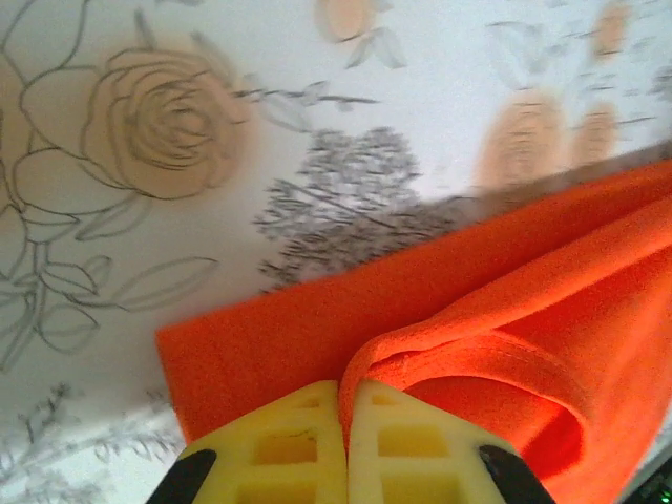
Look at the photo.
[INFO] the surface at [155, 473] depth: 9.6 cm
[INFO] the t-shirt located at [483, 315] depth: 10.6 cm
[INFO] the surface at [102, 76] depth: 6.5 cm
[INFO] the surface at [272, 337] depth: 9.1 cm
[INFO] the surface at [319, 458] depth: 6.2 cm
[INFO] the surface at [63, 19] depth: 6.1 cm
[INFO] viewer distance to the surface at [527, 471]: 5.7 cm
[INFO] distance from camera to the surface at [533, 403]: 13.1 cm
